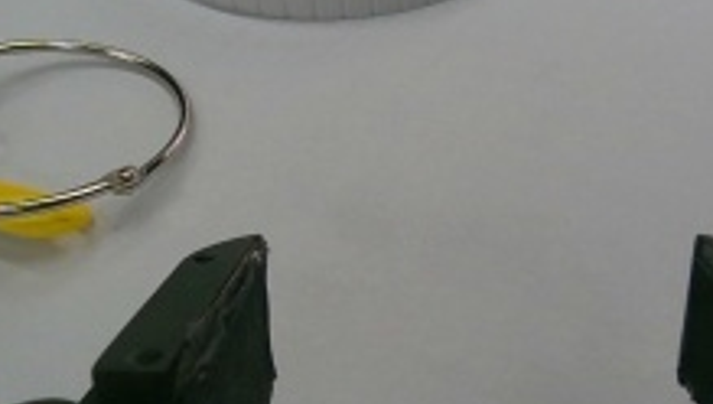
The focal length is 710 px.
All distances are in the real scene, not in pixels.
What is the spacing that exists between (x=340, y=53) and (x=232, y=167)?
60mm

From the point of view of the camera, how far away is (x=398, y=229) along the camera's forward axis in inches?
7.48

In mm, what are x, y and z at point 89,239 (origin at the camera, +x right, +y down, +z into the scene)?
(-71, 10, 196)

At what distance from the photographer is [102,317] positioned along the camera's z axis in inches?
7.01

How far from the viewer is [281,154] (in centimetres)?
21.2

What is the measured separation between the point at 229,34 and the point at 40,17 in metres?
0.072

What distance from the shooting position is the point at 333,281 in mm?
180

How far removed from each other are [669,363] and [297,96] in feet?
0.447

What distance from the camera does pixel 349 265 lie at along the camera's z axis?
0.183m

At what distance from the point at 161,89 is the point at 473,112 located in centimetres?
10.1

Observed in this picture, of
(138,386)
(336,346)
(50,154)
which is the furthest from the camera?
(50,154)

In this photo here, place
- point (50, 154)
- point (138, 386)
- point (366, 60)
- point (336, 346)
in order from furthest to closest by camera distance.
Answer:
point (366, 60) > point (50, 154) > point (336, 346) > point (138, 386)

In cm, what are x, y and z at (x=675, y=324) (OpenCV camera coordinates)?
(7.7, 3.0, 16.4)

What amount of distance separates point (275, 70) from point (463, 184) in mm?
79

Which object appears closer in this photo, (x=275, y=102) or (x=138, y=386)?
(x=138, y=386)

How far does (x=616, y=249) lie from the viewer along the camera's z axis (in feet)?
0.590

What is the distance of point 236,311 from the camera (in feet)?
0.280

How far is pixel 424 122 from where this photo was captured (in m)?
0.217

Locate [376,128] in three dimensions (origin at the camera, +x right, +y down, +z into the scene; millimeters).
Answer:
(6, -22, 217)

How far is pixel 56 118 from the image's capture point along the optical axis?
0.231 metres

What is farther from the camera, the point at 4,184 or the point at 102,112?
the point at 102,112

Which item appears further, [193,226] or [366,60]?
[366,60]
